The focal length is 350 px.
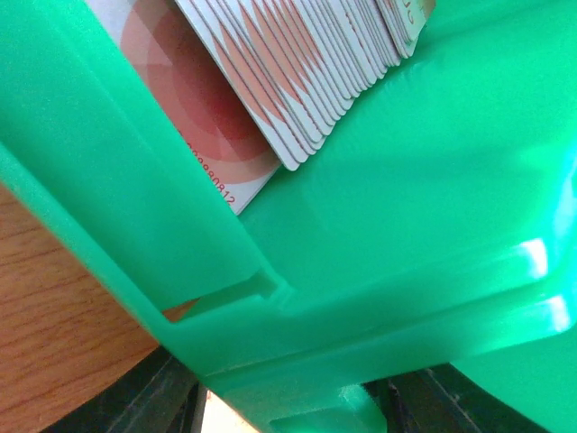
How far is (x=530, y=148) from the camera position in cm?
6.1

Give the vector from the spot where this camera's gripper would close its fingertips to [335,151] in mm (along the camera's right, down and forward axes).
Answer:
(13, -54, 8)

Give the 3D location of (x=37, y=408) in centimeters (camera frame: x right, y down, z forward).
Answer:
(-5.5, 4.2, 7.7)

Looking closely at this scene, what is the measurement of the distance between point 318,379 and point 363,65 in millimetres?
98

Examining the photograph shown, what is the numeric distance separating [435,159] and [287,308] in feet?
0.142

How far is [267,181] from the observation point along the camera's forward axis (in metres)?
0.109

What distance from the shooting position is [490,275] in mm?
51

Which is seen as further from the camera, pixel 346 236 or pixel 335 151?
pixel 335 151

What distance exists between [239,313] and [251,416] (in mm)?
29

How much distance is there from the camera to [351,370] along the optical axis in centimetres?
6.3

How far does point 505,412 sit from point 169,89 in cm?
8.8

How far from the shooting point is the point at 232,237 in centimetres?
6.1

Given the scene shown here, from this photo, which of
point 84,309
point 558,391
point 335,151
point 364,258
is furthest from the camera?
point 558,391

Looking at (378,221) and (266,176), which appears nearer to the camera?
(378,221)

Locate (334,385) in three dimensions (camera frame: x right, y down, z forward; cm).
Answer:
(0.9, 3.2, 6.6)

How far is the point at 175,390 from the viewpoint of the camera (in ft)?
0.239

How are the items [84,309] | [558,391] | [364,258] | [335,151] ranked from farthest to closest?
[558,391] > [335,151] > [84,309] > [364,258]

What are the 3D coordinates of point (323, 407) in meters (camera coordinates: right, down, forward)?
(0.008, 0.038, 0.071)

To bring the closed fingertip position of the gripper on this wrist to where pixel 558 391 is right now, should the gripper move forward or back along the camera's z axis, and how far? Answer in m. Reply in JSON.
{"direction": "forward", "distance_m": 0.035}

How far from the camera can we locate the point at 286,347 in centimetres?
6.4

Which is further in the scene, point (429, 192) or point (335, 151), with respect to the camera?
point (335, 151)

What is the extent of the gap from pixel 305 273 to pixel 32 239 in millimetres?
59

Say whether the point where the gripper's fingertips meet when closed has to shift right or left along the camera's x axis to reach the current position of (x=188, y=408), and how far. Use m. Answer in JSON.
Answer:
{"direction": "left", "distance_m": 0.024}

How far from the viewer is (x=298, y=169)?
10.6cm

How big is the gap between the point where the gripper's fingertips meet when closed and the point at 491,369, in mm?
104

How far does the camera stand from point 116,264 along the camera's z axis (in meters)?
0.061
